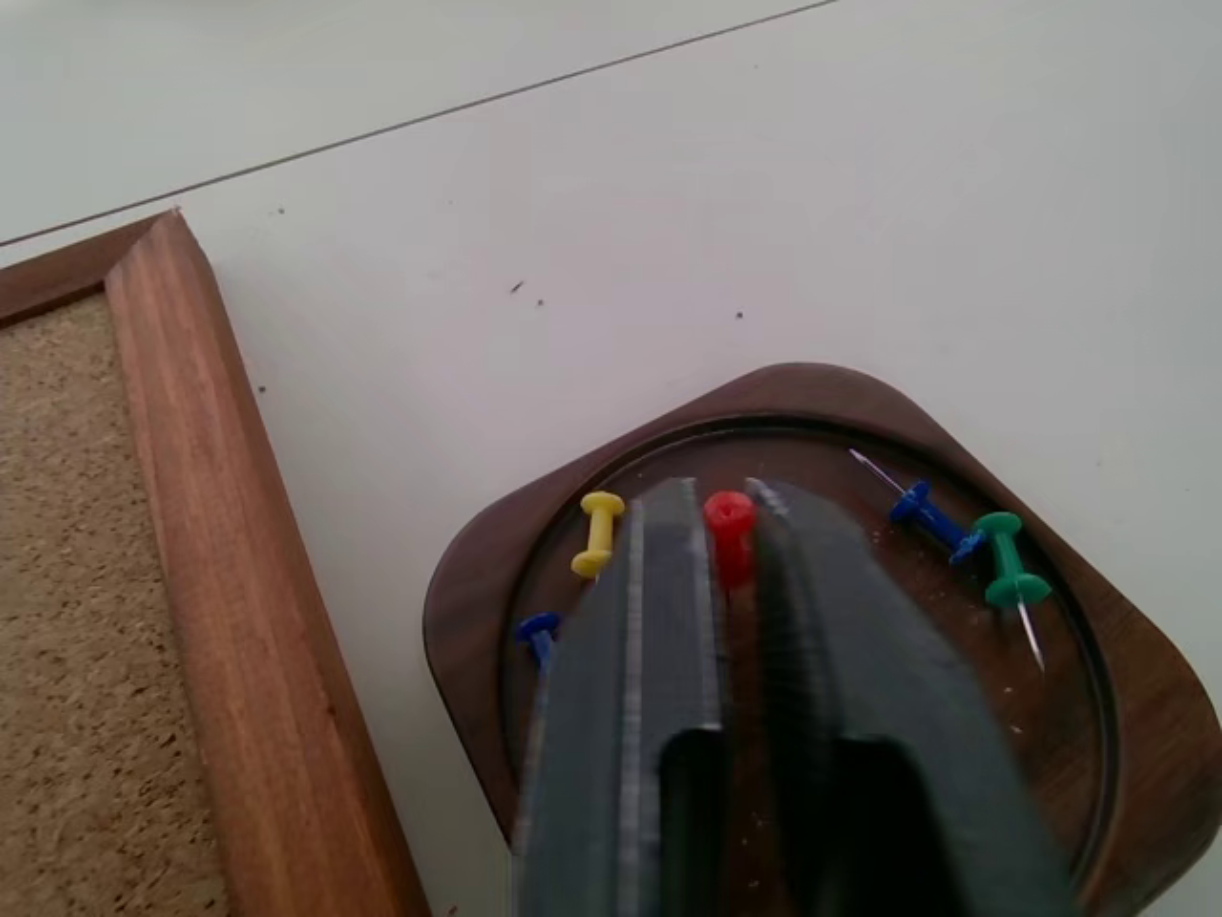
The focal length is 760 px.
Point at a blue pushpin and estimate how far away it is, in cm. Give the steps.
Location: (913, 507)
Opposite edges: (850, 450), (971, 555)
Size in the image = √((971 - 850)² + (555 - 450)²) = 160 px
Actual size ≈ 2.6 cm
Depth = focal length × actual size / size in the image = 760 × 2.6 / 160 = 12.3 cm
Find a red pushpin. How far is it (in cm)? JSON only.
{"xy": [728, 511], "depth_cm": 9.7}
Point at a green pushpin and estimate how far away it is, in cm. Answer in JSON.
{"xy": [1016, 587], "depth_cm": 11.2}
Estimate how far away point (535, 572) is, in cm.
11.8
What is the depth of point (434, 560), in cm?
13.0
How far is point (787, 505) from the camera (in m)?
0.088
